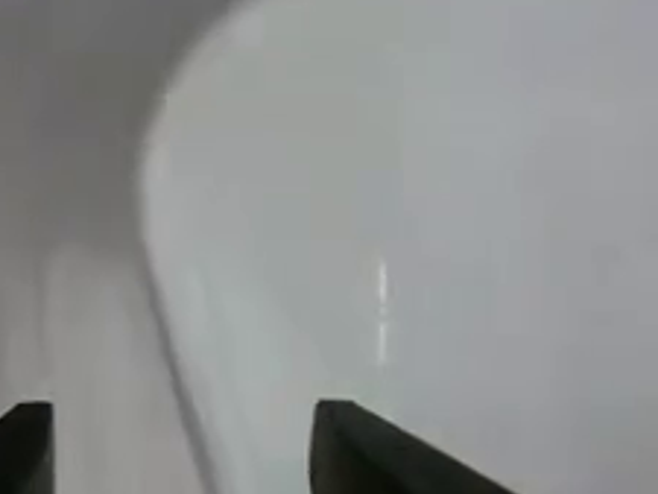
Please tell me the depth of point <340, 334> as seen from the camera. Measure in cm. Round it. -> 20 centimeters
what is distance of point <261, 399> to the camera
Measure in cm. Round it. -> 20 centimeters
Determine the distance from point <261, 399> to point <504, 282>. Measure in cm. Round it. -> 5 centimeters
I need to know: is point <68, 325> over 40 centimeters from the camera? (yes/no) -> no
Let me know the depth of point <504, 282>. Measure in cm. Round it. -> 20 centimeters
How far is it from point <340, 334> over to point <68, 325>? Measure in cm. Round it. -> 6 centimeters
